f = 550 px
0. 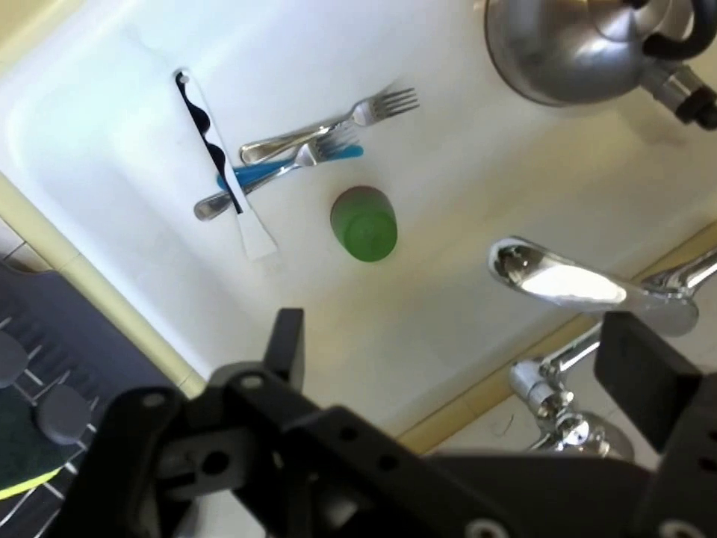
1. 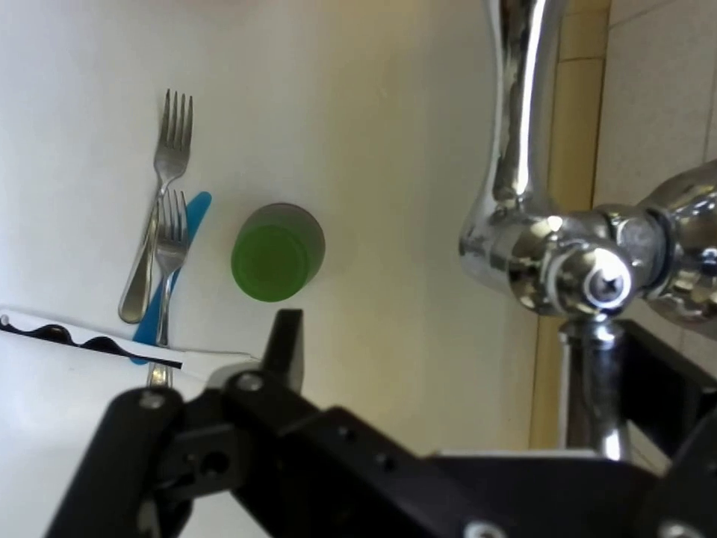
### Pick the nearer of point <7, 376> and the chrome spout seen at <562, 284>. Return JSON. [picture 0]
{"result": "chrome spout seen at <562, 284>"}

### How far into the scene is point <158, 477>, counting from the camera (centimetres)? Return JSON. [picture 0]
{"result_cm": 9.2}

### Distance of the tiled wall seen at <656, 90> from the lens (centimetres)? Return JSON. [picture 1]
{"result_cm": 27.1}

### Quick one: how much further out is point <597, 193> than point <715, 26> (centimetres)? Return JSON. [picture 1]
{"result_cm": 10.0}

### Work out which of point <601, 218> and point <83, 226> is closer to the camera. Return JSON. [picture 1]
{"result": "point <601, 218>"}

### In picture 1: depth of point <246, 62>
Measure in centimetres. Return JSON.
{"result_cm": 46.6}

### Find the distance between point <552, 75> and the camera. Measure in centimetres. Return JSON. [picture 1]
{"result_cm": 33.4}

